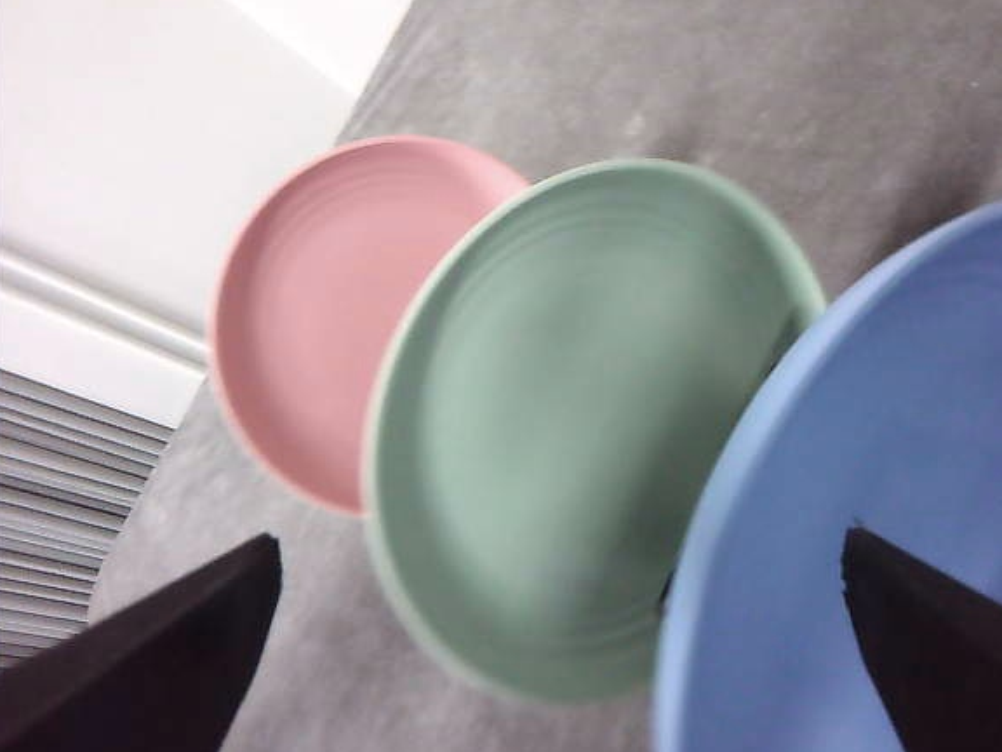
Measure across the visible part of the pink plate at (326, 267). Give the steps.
Actual span ≈ 17.9 cm
Edge pixels: (257, 458), (420, 136)
Span in the image = √((420 - 257)² + (458 - 136)²) = 361 px
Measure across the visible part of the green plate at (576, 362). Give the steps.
Actual span ≈ 18.8 cm
Edge pixels: (448, 663), (682, 164)
Span in the image = √((682 - 448)² + (663 - 164)²) = 551 px
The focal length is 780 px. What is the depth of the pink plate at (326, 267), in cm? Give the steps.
Depth = focal length × actual span / span in the image = 780 × 17.9 / 361 = 38.7 cm
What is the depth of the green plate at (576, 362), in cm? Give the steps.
Depth = focal length × actual span / span in the image = 780 × 18.8 / 551 = 26.6 cm
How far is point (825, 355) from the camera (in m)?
0.147
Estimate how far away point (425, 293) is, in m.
0.244
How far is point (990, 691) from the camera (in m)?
0.086
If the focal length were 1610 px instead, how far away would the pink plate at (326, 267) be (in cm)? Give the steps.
Depth = focal length × actual span / span in the image = 1610 × 17.9 / 361 = 79.8 cm
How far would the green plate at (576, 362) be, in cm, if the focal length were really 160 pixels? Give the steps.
Depth = focal length × actual span / span in the image = 160 × 18.8 / 551 = 5.5 cm
